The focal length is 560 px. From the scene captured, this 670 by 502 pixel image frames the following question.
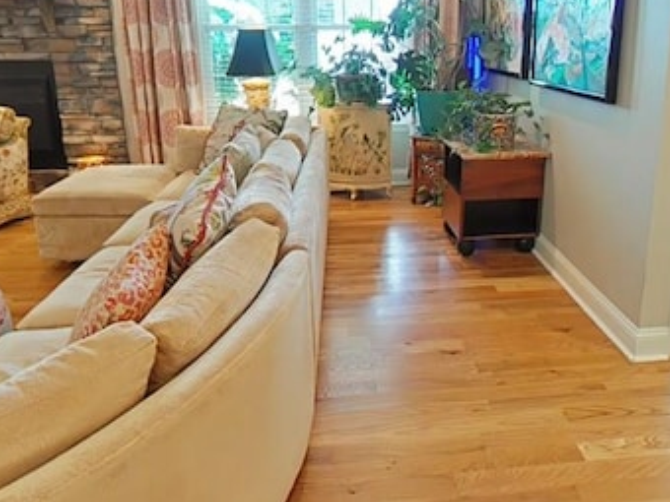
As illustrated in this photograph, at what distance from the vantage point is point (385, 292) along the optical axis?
2.96m

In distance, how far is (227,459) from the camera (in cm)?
134

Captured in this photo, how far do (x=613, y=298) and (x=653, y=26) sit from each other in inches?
46.1

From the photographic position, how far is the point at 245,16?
14.7 ft

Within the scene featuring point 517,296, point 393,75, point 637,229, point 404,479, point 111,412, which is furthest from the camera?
point 393,75

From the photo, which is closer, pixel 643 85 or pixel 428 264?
pixel 643 85

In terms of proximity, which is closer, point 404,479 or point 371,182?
point 404,479

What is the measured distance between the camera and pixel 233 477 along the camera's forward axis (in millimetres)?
1380

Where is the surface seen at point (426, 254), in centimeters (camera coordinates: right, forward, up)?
(56, 338, -1)

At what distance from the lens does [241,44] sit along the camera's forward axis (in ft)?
12.7

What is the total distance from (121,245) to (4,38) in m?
3.07

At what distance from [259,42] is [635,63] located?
8.54 ft

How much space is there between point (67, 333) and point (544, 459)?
1.52 m

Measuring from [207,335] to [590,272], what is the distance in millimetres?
2003

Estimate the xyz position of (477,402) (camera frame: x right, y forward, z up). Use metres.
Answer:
(0.53, 2.12, -0.54)

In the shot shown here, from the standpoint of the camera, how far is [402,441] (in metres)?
1.97

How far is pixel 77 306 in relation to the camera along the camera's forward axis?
2.07 metres

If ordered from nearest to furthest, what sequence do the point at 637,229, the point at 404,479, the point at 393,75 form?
the point at 404,479 < the point at 637,229 < the point at 393,75

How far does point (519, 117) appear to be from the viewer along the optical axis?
3.28 metres

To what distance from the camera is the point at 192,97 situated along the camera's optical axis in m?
4.51

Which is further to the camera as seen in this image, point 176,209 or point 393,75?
point 393,75

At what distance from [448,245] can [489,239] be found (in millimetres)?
267

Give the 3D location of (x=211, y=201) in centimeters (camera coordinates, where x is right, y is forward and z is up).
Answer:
(-37, 180, 16)
